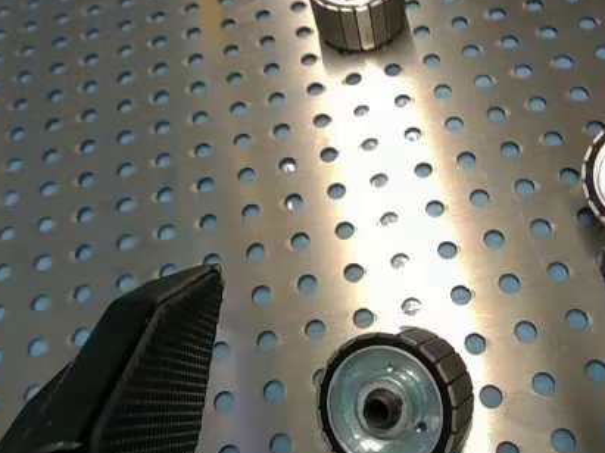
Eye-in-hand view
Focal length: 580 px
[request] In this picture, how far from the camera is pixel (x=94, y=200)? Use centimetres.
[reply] Pixel (x=94, y=200) sits about 23.3 centimetres away.
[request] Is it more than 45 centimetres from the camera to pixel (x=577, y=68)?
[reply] no
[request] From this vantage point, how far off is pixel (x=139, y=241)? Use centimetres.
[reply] Somewhere near 22.1 centimetres.
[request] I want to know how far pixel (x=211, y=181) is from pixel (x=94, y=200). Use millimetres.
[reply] About 47 millimetres apart.
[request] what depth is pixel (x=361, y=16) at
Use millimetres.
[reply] Depth: 220 millimetres.
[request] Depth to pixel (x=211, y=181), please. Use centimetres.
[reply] 22.5 centimetres or so.
